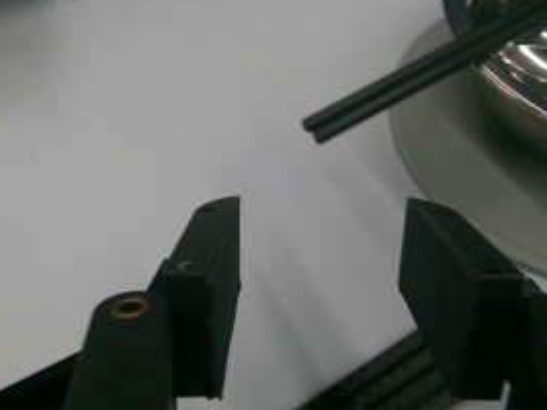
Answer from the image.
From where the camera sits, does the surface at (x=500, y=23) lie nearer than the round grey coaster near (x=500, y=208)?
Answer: Yes.
